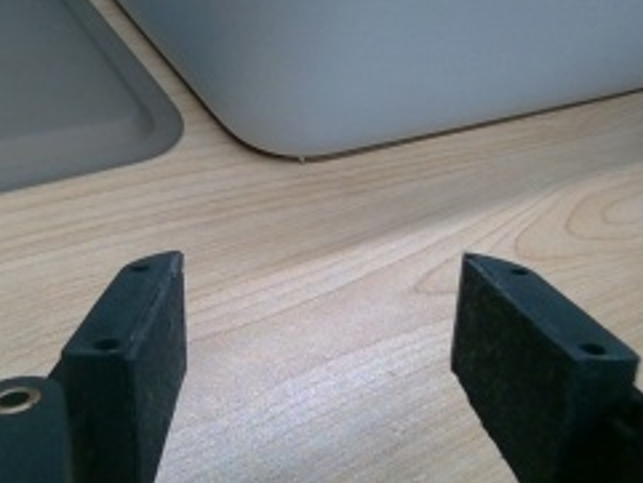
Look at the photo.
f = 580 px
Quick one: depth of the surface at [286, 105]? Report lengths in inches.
The camera is 7.5 in from the surface at [286, 105].
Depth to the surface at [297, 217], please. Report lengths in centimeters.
Roughly 18.9 cm.
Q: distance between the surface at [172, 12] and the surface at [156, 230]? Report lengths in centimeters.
Around 9.9 cm, point to point.
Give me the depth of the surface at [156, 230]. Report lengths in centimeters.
Estimated at 16.9 cm.
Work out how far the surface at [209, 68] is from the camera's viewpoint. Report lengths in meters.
Depth: 0.210 m.
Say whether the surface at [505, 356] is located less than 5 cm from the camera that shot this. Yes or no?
no
